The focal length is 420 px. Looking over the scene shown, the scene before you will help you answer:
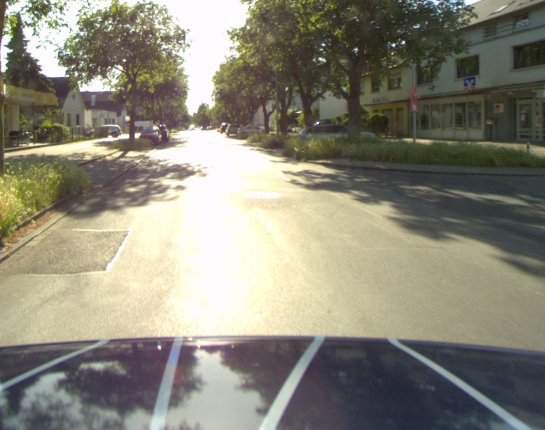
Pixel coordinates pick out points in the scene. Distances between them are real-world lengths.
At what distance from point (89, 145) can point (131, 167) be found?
556 inches

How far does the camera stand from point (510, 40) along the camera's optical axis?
2561 cm

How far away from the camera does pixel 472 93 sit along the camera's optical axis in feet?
88.3

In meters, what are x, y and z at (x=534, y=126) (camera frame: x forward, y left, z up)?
(25.53, -13.45, 5.01)

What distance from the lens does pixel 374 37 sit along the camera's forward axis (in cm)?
1738

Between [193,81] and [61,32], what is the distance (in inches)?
1661

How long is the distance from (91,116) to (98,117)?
237 cm

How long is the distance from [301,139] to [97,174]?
11.4 m

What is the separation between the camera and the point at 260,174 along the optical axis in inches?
527

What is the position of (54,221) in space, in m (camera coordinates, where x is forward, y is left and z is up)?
(7.13, 4.03, -0.19)

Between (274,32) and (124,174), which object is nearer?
(124,174)

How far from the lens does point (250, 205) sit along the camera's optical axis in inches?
332

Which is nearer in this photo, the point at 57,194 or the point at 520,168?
the point at 57,194

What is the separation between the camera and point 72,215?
7.64m

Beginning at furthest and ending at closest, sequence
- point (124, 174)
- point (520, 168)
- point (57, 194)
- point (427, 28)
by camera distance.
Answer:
point (427, 28) → point (520, 168) → point (124, 174) → point (57, 194)

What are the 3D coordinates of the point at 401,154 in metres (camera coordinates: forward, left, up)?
(16.34, -4.38, 2.29)

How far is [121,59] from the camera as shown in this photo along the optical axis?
21.4 meters

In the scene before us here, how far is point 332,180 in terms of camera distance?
12.5 m

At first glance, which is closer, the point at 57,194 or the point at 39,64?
the point at 57,194

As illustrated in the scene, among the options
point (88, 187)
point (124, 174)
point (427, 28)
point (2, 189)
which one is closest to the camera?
point (2, 189)

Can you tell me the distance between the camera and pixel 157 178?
1284cm

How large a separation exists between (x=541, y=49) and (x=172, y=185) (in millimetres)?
25713

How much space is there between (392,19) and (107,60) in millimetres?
15027
